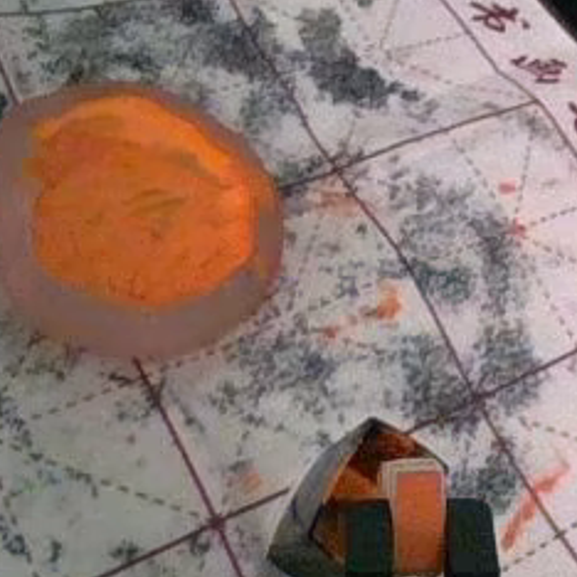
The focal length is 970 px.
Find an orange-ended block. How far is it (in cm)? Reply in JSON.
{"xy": [413, 482], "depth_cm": 15.7}
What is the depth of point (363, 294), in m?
0.331
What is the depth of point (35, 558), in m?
0.254
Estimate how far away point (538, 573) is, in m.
0.298
